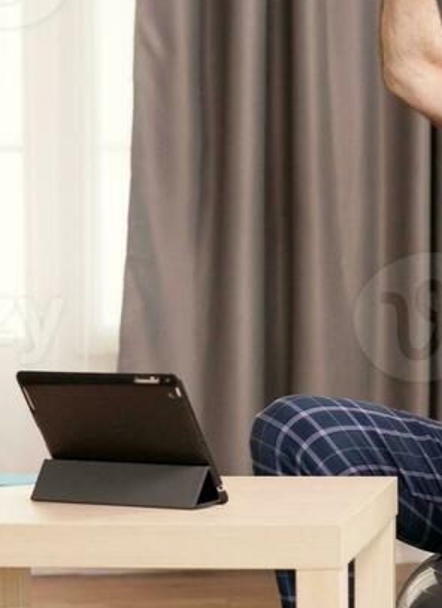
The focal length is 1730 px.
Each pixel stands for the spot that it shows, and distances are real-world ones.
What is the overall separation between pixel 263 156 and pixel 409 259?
0.38m

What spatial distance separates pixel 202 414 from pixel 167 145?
57cm

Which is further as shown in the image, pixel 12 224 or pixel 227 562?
pixel 12 224

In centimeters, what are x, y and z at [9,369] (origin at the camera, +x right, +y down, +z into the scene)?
(-44, 14, 365)

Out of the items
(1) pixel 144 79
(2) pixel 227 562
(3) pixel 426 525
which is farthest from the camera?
(1) pixel 144 79

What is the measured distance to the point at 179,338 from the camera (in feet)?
12.0

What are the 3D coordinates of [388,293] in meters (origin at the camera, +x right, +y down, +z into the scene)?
(0.36, -0.02, 3.70)

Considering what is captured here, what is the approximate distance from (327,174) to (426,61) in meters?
1.30

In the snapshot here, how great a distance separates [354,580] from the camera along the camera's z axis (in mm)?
1833

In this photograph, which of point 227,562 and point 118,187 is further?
point 118,187

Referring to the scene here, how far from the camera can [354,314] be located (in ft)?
12.0

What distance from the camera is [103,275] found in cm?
372

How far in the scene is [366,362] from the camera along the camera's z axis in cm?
368

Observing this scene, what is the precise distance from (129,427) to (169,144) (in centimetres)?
202

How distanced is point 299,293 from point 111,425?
1986 millimetres

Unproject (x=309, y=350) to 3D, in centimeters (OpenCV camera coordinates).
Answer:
(19, 10, 363)

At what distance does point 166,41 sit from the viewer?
3.63 metres

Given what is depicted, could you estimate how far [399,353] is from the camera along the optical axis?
12.1ft

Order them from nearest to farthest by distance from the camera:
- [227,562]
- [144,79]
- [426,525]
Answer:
[227,562] → [426,525] → [144,79]

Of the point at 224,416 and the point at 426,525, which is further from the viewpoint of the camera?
the point at 224,416

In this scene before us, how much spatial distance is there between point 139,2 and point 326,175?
0.53 metres

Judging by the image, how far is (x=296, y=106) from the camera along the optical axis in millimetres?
3645

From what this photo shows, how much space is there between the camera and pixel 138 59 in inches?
142
